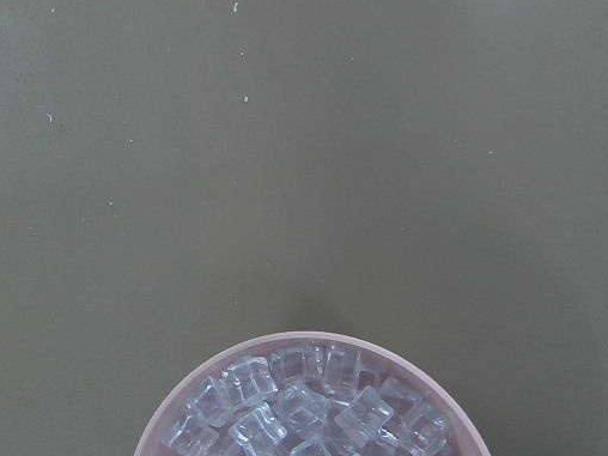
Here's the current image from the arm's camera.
What is the distance between the camera and the spot at pixel (406, 378)? Roughly is fine. 31cm
How much is the distance from the spot at pixel (400, 38) to the spot at pixel (40, 324)? Roughly is fine. 33cm
I need to know: is the spot at pixel (44, 447) over 60cm from the camera? Yes or no? no
Distance between the spot at pixel (603, 121) and the spot at pixel (444, 368) please
Roughly is fine. 20cm
Need the farther of the spot at pixel (95, 19) and the spot at pixel (444, 368) from the camera. the spot at pixel (95, 19)
